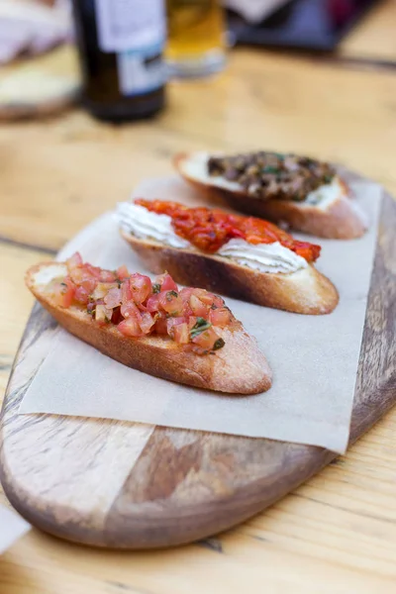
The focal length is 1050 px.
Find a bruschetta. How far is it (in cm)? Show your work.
Location: (152, 325)
Opposite edges: (28, 273), (269, 374)
Apparent size = sqrt((269 - 28)^2 + (374 - 273)^2) = 261 px
Physical size: about 12.8 cm
Depth = focal length * physical size / apparent size = 1050 * 12.8 / 261 = 51.5 cm
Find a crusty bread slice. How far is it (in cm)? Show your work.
Location: (161, 349)
Opposite edges: (27, 284), (270, 385)
Apparent size = sqrt((270 - 27)^2 + (385 - 284)^2) = 263 px
Physical size: about 12.8 cm
Depth = focal length * physical size / apparent size = 1050 * 12.8 / 263 = 51.1 cm
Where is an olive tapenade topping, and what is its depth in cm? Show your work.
Location: (273, 174)
Opposite edges: (208, 167), (332, 179)
Apparent size = sqrt((332 - 208)^2 + (179 - 167)^2) = 125 px
Physical size: about 7.6 cm
Depth = focal length * physical size / apparent size = 1050 * 7.6 / 125 = 63.8 cm
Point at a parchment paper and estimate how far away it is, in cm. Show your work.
Location: (278, 336)
Opposite edges: (35, 377), (361, 333)
Apparent size = sqrt((361 - 35)^2 + (377 - 333)^2) = 329 px
Physical size: about 16.0 cm
Depth = focal length * physical size / apparent size = 1050 * 16.0 / 329 = 51.1 cm
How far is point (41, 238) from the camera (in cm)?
68.2
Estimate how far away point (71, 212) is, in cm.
71.3
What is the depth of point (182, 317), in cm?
51.3
